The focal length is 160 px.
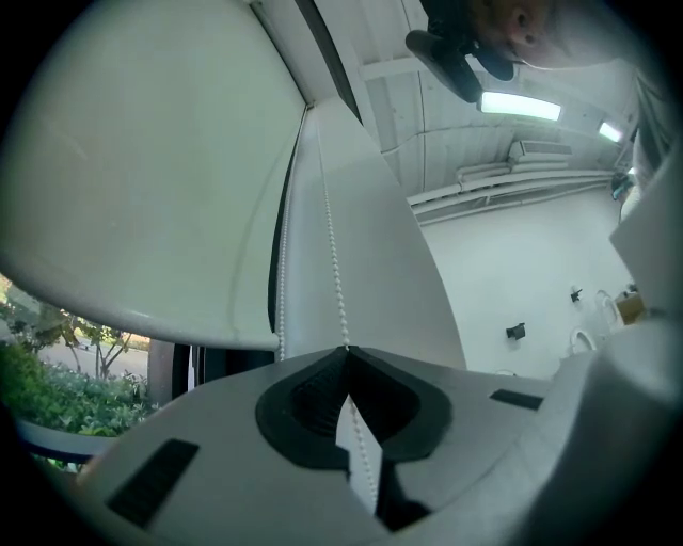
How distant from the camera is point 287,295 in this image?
0.225 metres

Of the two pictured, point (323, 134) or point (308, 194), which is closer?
point (308, 194)

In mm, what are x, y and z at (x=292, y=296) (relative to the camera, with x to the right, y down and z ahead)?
(-72, 37, 221)

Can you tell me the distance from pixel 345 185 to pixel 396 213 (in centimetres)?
12.2

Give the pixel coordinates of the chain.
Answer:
(335, 262)

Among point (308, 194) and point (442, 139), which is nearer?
point (308, 194)

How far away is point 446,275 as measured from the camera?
151.1 cm

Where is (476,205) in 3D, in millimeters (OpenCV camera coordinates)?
(1635, -816, 1572)

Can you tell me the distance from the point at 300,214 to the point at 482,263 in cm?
195.3

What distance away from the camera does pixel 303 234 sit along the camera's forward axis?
0.858 ft

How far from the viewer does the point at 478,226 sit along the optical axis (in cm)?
157.9

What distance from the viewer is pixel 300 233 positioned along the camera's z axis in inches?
10.43

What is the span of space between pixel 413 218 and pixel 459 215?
6.760 ft

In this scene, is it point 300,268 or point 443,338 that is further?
point 300,268

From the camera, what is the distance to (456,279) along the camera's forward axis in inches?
57.63

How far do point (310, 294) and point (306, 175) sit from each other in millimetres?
285

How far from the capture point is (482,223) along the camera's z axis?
5.162 feet

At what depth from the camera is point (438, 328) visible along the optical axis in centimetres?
14.2
